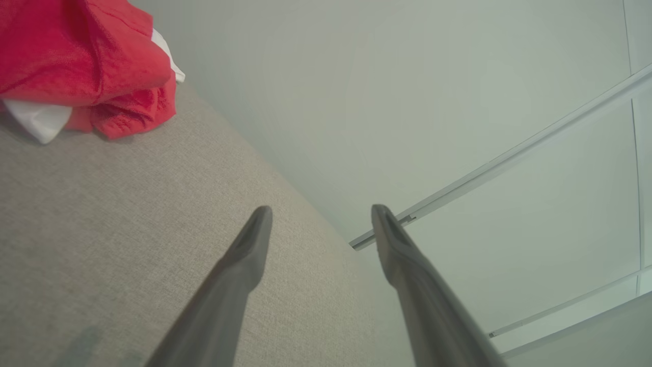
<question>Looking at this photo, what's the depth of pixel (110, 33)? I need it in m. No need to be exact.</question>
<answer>~0.15 m</answer>
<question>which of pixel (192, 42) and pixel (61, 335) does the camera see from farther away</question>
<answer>Pixel (192, 42)</answer>
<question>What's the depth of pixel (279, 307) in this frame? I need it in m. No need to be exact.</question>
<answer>~0.25 m</answer>
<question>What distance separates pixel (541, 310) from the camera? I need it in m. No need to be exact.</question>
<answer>~1.18 m</answer>
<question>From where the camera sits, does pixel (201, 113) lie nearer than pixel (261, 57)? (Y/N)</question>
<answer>Y</answer>
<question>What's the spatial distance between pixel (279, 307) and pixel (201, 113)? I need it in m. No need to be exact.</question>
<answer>~0.28 m</answer>
